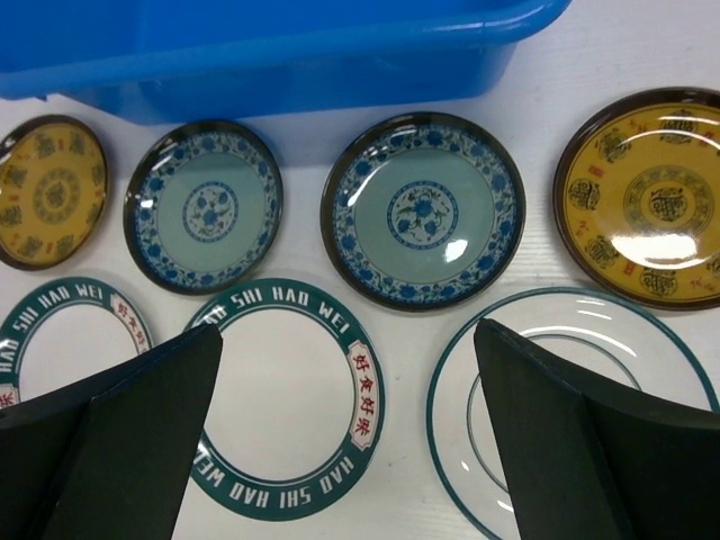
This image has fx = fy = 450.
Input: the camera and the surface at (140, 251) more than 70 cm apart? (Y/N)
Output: N
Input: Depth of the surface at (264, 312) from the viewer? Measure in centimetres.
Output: 36.1 cm
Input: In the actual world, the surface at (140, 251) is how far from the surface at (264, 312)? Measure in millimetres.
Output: 126 mm
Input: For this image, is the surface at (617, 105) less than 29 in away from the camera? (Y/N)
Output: Y
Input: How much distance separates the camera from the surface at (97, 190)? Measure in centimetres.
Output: 40.9 cm
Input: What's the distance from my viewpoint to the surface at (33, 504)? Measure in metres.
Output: 0.065 m
